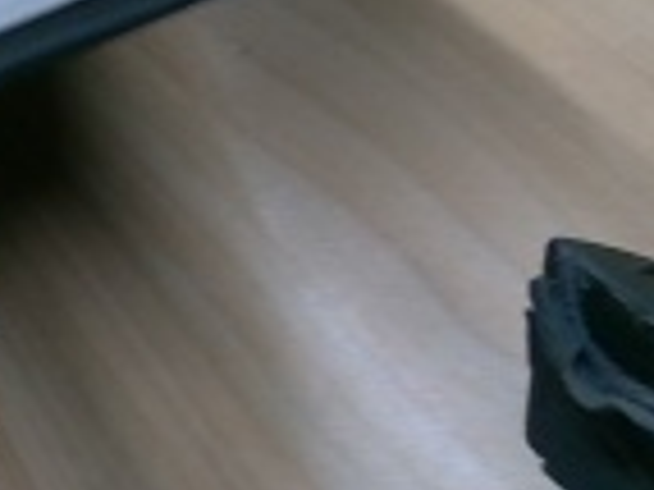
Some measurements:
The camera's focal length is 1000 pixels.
The depth at the spot at (541, 212) is 17.5 centimetres.
The depth at the spot at (208, 428) is 14.6 centimetres.
The depth at the spot at (48, 405) is 14.5 centimetres.
The depth at the spot at (528, 29) is 20.1 centimetres.
The depth at the spot at (418, 487) is 14.5 centimetres.
The depth at the spot at (153, 313) is 15.6 centimetres.
Looking through the camera, the spot at (651, 304) is about 9.1 centimetres away.
